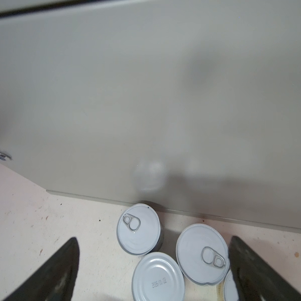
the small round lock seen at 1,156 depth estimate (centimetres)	26
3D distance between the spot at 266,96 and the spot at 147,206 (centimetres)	24
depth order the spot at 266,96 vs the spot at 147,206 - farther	spot at 147,206
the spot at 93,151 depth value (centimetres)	19
